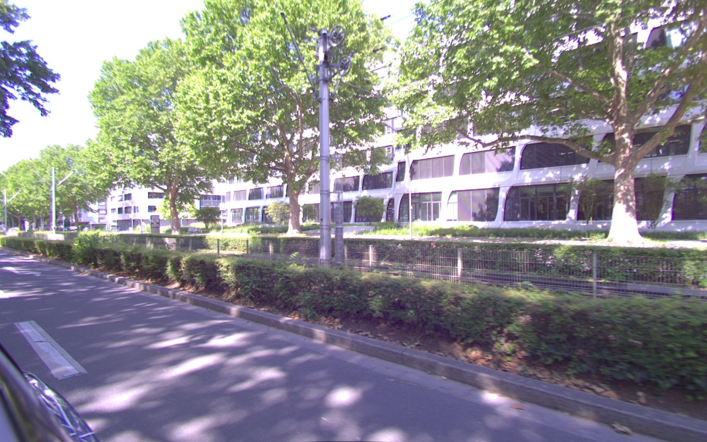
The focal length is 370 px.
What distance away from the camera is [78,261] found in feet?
48.2

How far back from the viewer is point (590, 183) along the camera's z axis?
26.1 metres

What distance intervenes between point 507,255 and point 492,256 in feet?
1.43

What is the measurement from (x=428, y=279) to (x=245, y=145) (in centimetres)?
2882

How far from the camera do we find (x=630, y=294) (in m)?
6.86

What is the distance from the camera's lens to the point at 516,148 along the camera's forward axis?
107ft

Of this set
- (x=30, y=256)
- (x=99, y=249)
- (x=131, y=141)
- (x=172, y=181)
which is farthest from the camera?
(x=172, y=181)

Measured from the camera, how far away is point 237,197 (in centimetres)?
7411

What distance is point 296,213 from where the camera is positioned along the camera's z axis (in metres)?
35.2

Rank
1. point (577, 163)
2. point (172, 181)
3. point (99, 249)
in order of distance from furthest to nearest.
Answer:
point (172, 181)
point (577, 163)
point (99, 249)

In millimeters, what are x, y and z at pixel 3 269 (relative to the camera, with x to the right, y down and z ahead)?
(-12846, 1795, 13707)

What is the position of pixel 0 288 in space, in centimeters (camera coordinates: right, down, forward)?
(-873, 167, 922)

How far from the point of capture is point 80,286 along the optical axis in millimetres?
9530

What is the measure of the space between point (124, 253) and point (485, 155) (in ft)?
103

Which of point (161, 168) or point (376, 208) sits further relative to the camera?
point (161, 168)

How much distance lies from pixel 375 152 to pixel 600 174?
17.8 metres

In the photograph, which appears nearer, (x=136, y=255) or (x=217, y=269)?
(x=217, y=269)

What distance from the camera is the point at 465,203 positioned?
1419 inches

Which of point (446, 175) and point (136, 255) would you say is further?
point (446, 175)

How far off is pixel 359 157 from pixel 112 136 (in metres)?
30.7

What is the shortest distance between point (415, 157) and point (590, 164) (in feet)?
52.5

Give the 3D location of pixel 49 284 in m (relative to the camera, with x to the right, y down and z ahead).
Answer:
(-7.99, 1.67, 9.85)

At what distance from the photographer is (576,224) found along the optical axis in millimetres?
23984
